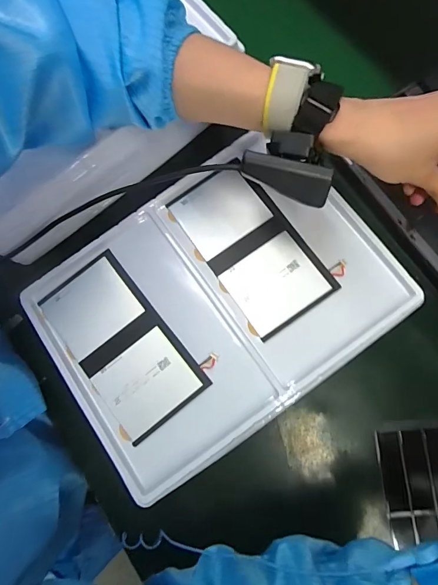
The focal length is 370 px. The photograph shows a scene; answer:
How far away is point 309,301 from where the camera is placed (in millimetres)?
362

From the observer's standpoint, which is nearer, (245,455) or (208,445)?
(208,445)

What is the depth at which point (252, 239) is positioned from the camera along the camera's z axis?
1.236 ft

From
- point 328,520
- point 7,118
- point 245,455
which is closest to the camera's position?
point 7,118

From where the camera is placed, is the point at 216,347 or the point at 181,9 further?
the point at 216,347

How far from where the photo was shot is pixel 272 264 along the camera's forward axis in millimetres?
372

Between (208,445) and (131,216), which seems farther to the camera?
(131,216)

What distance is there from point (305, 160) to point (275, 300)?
13.7 cm

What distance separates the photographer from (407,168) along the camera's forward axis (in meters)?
0.299

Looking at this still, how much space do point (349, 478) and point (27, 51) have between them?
1.432 feet

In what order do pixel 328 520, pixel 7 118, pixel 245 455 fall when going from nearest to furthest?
pixel 7 118, pixel 328 520, pixel 245 455

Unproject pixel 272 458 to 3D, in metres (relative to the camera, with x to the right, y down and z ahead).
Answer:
(0.055, 0.170, 0.384)

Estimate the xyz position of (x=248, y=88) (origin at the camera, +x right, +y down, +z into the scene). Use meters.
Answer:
(0.022, -0.152, 0.279)

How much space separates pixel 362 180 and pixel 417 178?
87 millimetres

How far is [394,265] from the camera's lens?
1.179 feet

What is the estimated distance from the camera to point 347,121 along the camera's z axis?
10.72 inches

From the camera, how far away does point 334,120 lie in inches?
10.70

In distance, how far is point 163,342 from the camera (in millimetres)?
367

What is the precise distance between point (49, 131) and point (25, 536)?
31.6cm

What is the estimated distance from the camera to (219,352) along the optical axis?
0.363m

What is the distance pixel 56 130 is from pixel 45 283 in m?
0.153

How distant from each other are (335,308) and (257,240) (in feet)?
0.330

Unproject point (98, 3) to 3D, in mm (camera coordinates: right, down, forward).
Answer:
(-84, -201, 261)
